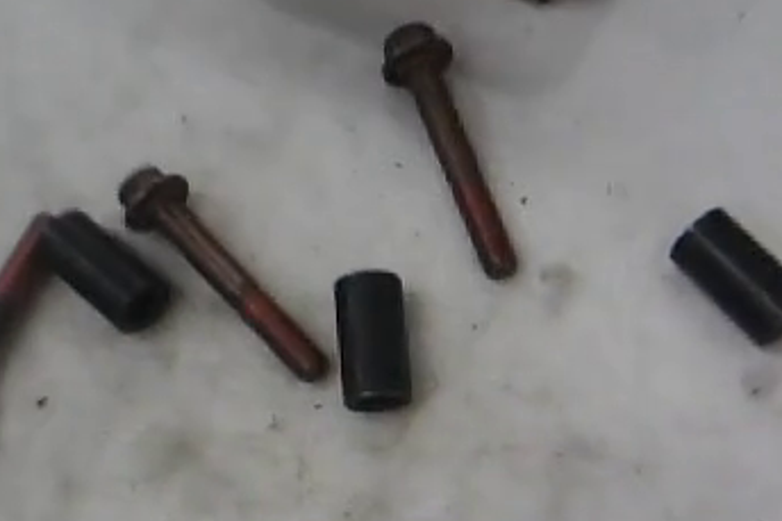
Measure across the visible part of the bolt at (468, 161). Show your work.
True span ≈ 7.3 cm
Opposite edges: (401, 27), (518, 261)
Span in the image = sqrt((518 - 401)^2 + (261 - 27)^2) = 262 px
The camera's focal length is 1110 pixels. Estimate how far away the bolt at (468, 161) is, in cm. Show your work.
Depth = focal length * true span / span in the image = 1110 * 7.3 / 262 = 30.9 cm
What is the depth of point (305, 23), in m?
0.32
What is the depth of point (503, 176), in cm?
30.3
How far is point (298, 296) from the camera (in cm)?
30.2
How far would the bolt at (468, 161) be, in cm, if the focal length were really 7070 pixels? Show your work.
Depth = focal length * true span / span in the image = 7070 * 7.3 / 262 = 197.0 cm
